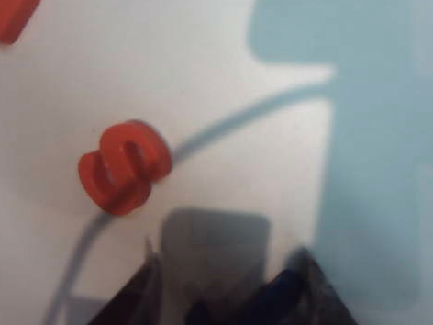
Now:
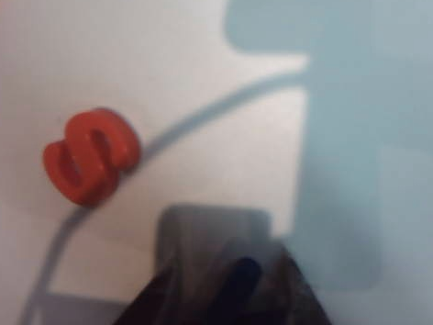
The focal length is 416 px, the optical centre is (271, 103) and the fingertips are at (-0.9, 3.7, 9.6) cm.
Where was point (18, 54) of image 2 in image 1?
[57, 66]
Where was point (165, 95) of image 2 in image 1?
[195, 107]
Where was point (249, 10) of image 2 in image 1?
[274, 23]
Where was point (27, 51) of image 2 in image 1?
[66, 63]
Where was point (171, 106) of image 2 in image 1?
[198, 115]
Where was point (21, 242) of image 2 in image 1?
[49, 246]
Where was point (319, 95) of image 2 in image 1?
[345, 107]
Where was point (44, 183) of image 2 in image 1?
[77, 191]
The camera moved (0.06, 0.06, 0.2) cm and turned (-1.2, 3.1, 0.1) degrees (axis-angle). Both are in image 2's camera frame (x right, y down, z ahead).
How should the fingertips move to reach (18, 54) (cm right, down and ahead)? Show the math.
Same point in image 1: (57, 66)
Lens distortion: small
Corrected for the turn = (57, 66) rotated by (1.2, -3.1, -0.1) degrees = (27, 56)
Parallax in x = 27 − 18 = 9 px, too small to triangulate
Depth ≈ 11.0 cm
Right of the camera = (x − centre x) × depth / focal length = (18 − 271) × 11.0 / 416 = -6.7 cm
Down from the camera = (y − centre y) × depth / focal length = (54 − 103) × 11.0 / 416 = -1.3 cm
Offset = (right, down, depth) − fingertips = (-6.7, -1.3, 11.0) − (-0.9, 3.7, 9.6) = (-5.8, -5.0, 1.4) cm
Between the fingers? no
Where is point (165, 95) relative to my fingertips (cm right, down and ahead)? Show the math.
Same point in image 1: (195, 107)
Lens distortion: small
Corrected for the turn = (195, 107) rotated by (1.2, -3.1, -0.1) degrees = (171, 98)
Parallax in x = 171 − 165 = 6 px, too small to triangulate
Depth ≈ 10.4 cm
Right of the camera = (x − centre x) × depth / focal length = (165 − 271) × 10.4 / 416 = -2.7 cm
Down from the camera = (y − centre y) × depth / focal length = (95 − 103) × 10.4 / 416 = -0.2 cm
Offset = (right, down, depth) − fingertips = (-2.7, -0.2, 10.4) − (-0.9, 3.7, 9.6) = (-1.8, -3.9, 0.8) cm
Between the fingers? no
